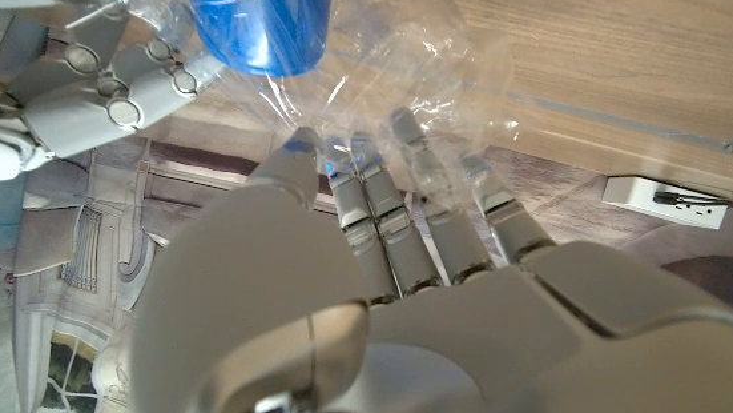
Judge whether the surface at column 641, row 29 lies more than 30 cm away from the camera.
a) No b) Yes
a

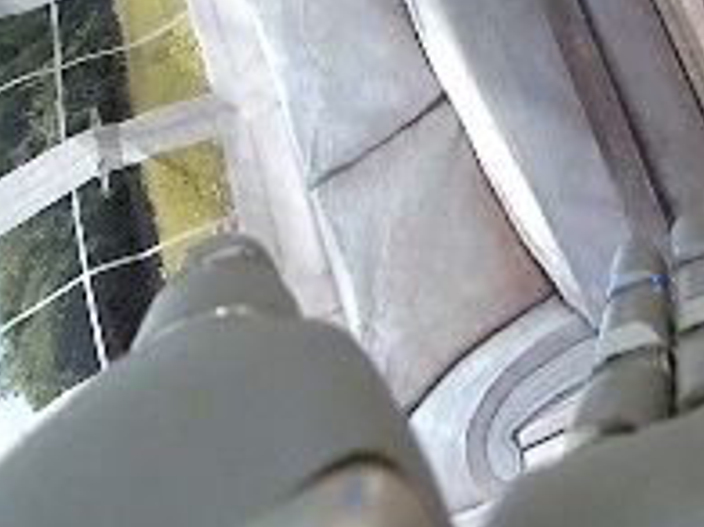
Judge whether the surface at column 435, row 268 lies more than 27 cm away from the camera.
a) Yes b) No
a

